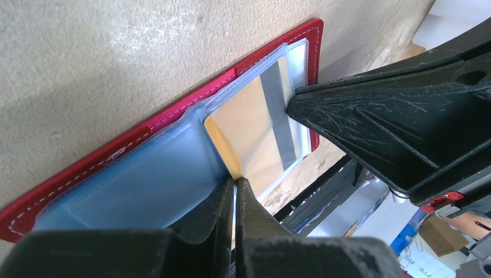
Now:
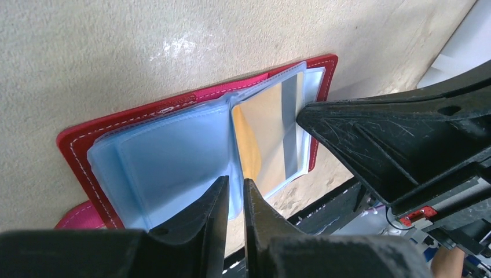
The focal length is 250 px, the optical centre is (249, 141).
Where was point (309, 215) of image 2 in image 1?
[303, 202]
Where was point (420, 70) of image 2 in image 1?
[415, 20]
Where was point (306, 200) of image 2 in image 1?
[297, 188]
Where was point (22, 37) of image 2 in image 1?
out of view
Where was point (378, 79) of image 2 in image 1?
[364, 39]
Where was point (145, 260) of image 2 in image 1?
on the gripper
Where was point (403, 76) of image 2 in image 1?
[394, 30]
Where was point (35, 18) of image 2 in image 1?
out of view
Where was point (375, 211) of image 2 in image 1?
[377, 179]
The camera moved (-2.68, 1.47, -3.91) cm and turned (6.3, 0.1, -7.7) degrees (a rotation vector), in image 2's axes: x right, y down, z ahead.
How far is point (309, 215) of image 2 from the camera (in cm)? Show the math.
Match in image 1: (303, 202)
Lens distortion: small
Corrected for the turn = (303, 202) rotated by (-6.3, -0.1, 7.7) degrees = (294, 239)
Disparity in y = 239 − 215 = 24 px
Pixels from centre = 239 − 141 = 98 px
Depth = (focal length × move down − pixels from centre × move ahead) / disparity = (250 × 1.47 − 98 × (-3.91)) / 24 = (367.5 − (-383.18)) / 24 = 750.68 / 24 = 31.3 cm
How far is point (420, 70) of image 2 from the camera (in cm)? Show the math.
Match in image 1: (415, 20)
Lens distortion: small
Corrected for the turn = (415, 20) rotated by (-6.3, -0.1, 7.7) degrees = (420, 74)
Disparity in y = 74 − 70 = 4 px, too small to triangulate
Estimated depth ≈ 26.8 cm
